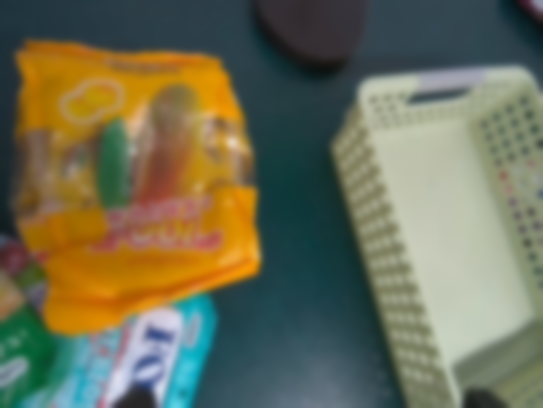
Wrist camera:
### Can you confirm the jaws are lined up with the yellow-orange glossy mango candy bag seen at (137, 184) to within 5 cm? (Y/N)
N

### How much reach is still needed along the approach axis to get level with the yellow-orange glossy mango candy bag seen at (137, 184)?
14.0 cm

